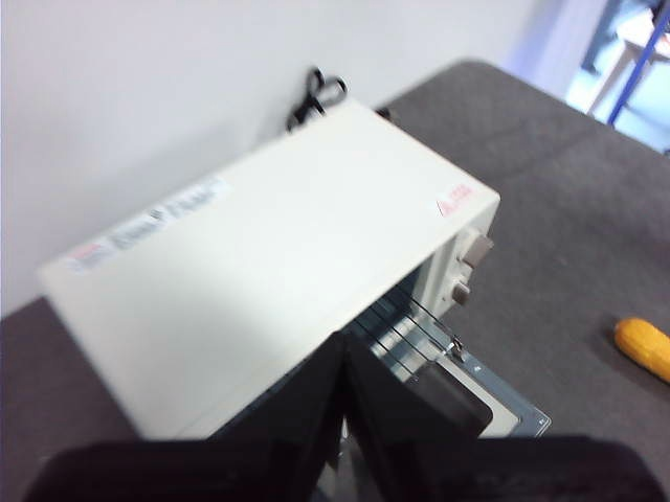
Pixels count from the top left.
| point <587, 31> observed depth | 140.4 cm |
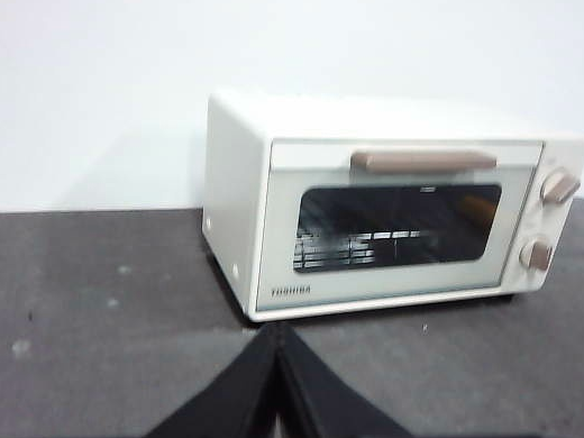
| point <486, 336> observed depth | 55.3 cm |
